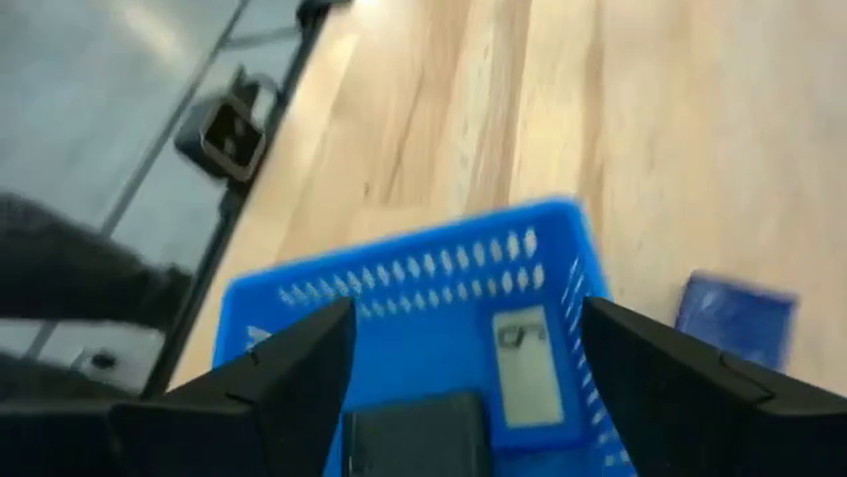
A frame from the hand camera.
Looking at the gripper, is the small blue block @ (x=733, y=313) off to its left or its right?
Right.
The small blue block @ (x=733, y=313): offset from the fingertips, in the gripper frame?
Right 102 millimetres; down 23 millimetres; forward 41 millimetres.
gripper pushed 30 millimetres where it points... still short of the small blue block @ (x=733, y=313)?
Yes.
